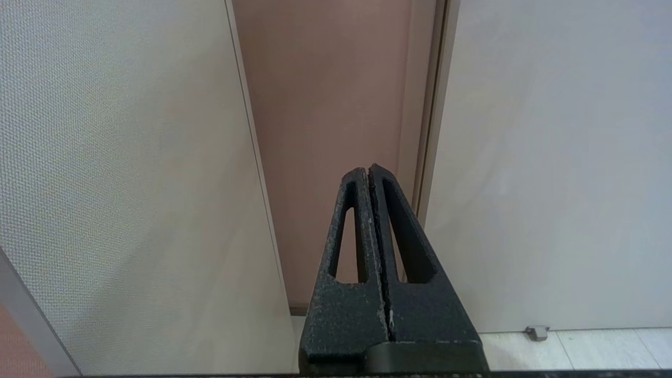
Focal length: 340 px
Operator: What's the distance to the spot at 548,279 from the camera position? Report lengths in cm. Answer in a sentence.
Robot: The range from the camera to the spot at 548,279 is 75.0cm.
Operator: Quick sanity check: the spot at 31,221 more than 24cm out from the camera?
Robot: no
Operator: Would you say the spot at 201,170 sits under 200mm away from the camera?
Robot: no
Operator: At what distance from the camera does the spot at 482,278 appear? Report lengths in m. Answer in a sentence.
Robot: Looking through the camera, the spot at 482,278 is about 0.765m away.
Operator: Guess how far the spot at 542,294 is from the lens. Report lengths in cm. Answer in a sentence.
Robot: The distance from the camera to the spot at 542,294 is 77.5cm.
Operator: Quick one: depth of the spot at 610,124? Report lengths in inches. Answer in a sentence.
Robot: The camera sees the spot at 610,124 at a depth of 21.4in.
